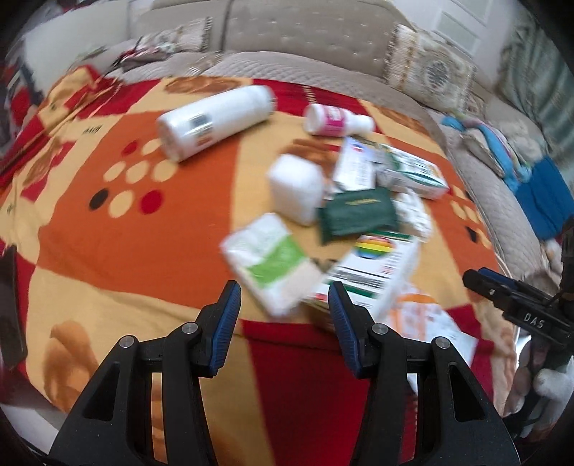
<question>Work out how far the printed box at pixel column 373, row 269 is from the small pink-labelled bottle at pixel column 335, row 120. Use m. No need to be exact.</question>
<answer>0.26 m</answer>
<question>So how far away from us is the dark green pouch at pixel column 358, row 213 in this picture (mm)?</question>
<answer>222 mm</answer>
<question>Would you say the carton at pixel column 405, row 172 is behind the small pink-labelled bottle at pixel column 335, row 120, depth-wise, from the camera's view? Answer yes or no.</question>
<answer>no</answer>
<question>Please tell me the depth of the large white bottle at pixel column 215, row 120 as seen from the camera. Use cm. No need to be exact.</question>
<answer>25 cm</answer>
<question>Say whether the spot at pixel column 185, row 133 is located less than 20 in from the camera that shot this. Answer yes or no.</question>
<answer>yes</answer>
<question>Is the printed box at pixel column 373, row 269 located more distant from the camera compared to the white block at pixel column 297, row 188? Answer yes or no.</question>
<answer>no</answer>
